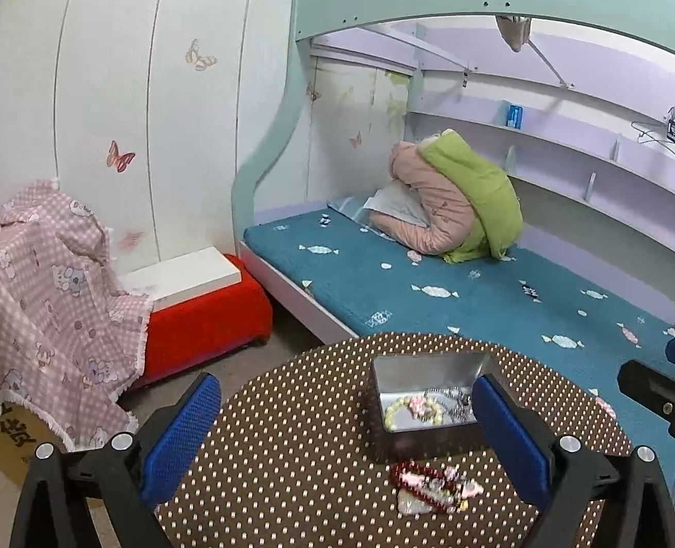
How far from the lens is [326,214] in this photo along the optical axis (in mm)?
1655

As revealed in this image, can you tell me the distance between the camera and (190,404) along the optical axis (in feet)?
0.289

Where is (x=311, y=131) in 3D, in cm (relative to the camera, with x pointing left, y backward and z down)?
(13.1, -146.9, -71.3)

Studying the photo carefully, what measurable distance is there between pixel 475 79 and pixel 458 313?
1.377 m

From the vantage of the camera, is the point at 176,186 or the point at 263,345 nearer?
the point at 176,186

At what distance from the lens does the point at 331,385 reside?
0.362 meters

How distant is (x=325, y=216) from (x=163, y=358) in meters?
1.038

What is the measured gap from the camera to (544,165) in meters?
1.267

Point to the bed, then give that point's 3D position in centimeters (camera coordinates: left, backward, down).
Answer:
(475, 296), at (-50.4, -107.9, 7.9)

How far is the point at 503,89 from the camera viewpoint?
1.326 metres

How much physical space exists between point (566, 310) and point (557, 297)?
0.315ft

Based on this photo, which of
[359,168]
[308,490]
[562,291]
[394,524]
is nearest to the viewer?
[394,524]

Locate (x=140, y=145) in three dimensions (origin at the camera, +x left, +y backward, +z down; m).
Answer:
(0.773, -0.986, -0.509)

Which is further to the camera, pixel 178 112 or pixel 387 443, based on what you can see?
pixel 178 112

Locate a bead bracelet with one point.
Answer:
(415, 408)

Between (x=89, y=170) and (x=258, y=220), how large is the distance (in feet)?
2.771

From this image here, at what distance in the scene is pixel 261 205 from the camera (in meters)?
1.471

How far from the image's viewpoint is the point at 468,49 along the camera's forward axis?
136.0cm

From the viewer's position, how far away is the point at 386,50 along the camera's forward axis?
143.3cm
